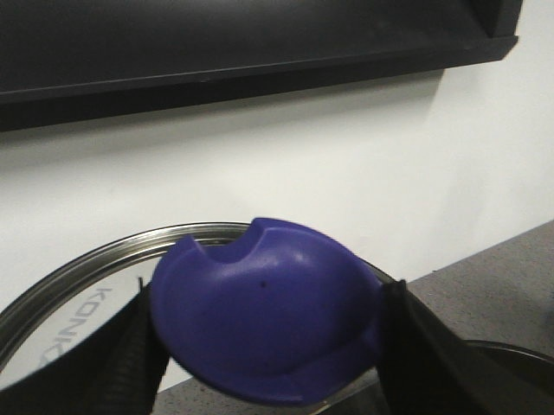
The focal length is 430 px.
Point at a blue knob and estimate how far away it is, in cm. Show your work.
Pixel: (268, 315)
Endpoints: (151, 306), (379, 315)
Size in the image = √((379 − 151)² + (315 − 306)²) = 228 px
Actual size ≈ 5.5 cm
Distance = focal length × actual size / size in the image = 430 × 5.5 / 228 = 10.4 cm
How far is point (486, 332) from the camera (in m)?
0.506
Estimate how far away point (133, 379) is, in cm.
8.3
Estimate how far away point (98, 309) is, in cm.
15.1
